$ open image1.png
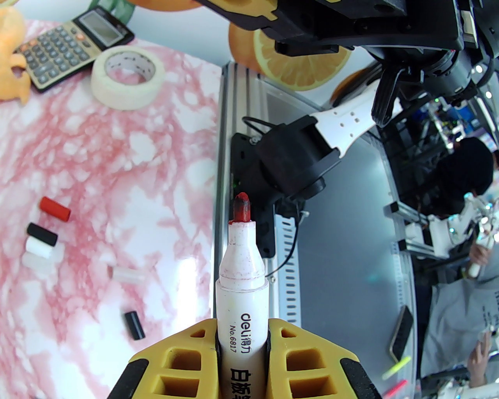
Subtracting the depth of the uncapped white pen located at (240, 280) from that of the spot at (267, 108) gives 43.7 cm.
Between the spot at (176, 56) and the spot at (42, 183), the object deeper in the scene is the spot at (176, 56).
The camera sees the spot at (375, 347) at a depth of 41.1 cm.
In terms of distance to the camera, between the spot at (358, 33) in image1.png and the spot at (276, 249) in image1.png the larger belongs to the spot at (276, 249) in image1.png.
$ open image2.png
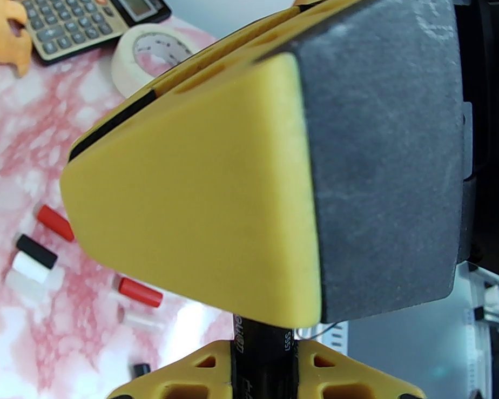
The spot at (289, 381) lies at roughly 8.7 cm from the camera.
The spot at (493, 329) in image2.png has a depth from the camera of 61.9 cm.
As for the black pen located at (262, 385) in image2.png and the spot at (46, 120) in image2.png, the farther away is the spot at (46, 120) in image2.png.
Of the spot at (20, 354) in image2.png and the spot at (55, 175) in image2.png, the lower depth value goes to the spot at (20, 354) in image2.png.
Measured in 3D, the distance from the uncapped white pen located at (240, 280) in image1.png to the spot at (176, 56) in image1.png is 48.5 cm.
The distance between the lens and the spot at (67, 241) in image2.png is 28.6 cm.
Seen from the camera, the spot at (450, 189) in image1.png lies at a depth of 202.5 cm.
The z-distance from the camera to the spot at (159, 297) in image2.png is 30.3 cm.
